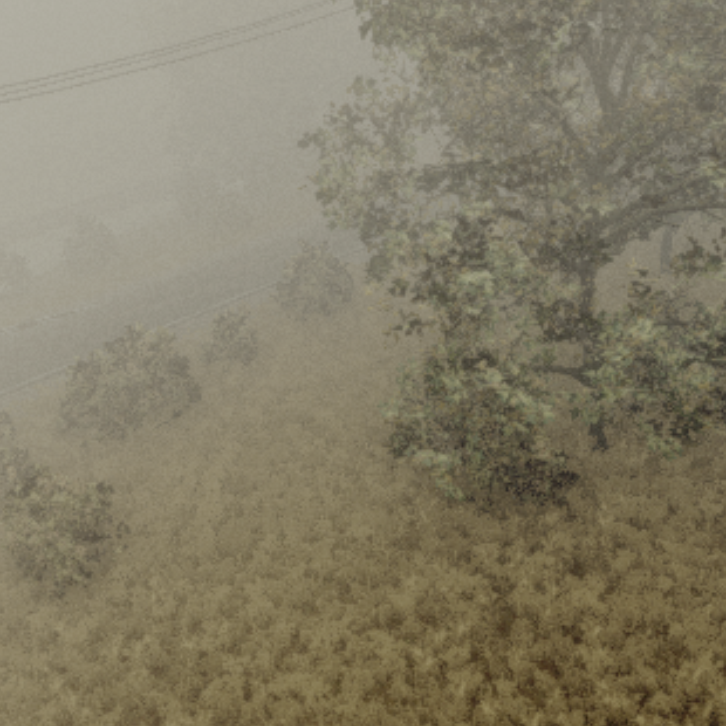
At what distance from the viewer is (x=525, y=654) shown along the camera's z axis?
1343 cm

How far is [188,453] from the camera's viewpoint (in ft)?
70.3

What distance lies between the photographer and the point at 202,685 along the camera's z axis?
43.9 feet

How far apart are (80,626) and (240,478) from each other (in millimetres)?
5912

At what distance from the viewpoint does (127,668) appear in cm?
1413

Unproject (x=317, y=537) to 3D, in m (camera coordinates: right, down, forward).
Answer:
(-1.16, 4.18, 17.55)

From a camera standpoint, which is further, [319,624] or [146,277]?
[146,277]

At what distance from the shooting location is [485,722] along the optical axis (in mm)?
12150

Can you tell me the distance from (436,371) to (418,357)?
34.1 feet

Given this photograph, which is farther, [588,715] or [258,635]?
[258,635]

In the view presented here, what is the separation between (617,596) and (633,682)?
1.83 metres

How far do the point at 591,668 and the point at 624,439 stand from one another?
704 centimetres

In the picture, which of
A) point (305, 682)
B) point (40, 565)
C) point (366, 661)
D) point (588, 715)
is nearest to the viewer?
point (588, 715)

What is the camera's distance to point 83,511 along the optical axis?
1671 cm

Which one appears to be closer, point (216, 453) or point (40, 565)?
point (40, 565)

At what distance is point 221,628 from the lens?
14376mm

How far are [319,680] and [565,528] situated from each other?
21.1 feet

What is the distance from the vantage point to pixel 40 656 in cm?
1435

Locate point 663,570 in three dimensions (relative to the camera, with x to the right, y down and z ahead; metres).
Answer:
(5.70, 4.08, 15.21)

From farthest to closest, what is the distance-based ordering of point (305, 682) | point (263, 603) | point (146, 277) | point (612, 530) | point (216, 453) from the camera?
point (146, 277) → point (216, 453) → point (612, 530) → point (263, 603) → point (305, 682)
